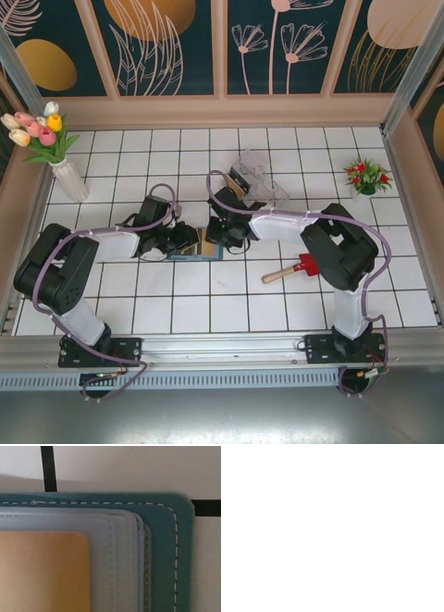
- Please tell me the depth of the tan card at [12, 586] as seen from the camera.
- ~0.092 m
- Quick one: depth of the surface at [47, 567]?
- ~0.088 m
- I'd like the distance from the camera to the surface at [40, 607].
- ~0.092 m
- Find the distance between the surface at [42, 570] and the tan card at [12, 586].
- ~0.011 m
